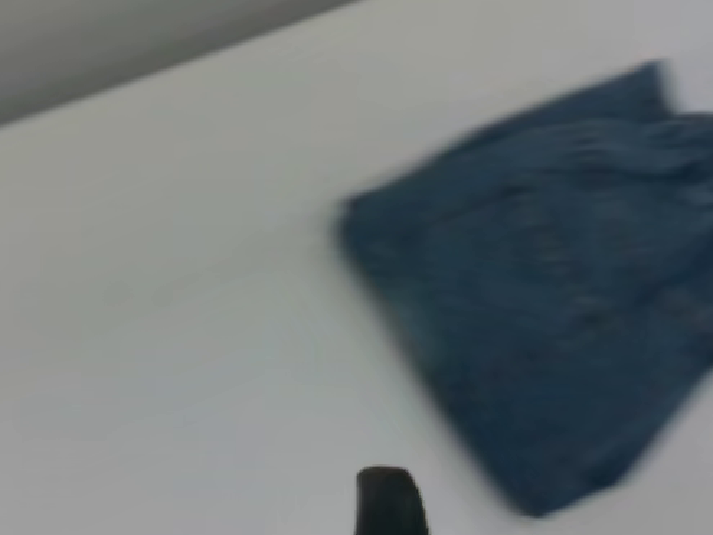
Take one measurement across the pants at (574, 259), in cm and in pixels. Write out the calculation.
Actual span ≈ 23.6 cm
Endpoints: (501, 122), (663, 426)
Apparent span = sqrt((663 - 501)^2 + (426 - 122)^2) = 344 px
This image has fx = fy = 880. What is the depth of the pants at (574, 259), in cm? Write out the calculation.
Distance = focal length * actual span / apparent span = 880 * 23.6 / 344 = 60.4 cm
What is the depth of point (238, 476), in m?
0.58
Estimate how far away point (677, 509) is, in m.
0.56
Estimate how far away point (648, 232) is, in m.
0.57
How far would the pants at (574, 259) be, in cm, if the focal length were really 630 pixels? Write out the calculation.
Distance = focal length * actual span / apparent span = 630 * 23.6 / 344 = 43.2 cm
